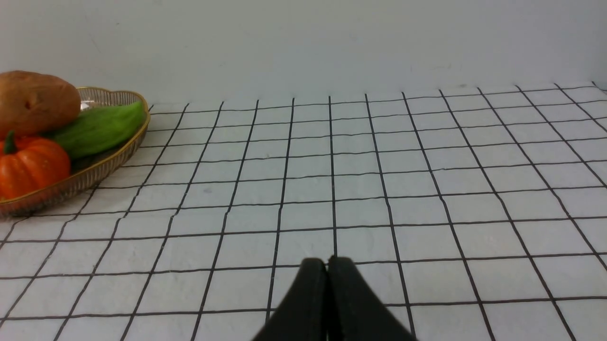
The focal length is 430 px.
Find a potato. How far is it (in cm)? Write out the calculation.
Location: (39, 97)
Endpoints: (40, 73), (40, 133)
Apparent size = 133 - 73 = 60 px
Physical size ≈ 6.7 cm
Distance from the camera = focal length × physical size / apparent size = 430 × 6.7 / 60 = 48.0 cm
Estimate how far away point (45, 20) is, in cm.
59.9
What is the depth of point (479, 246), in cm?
36.9
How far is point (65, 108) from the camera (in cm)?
50.1
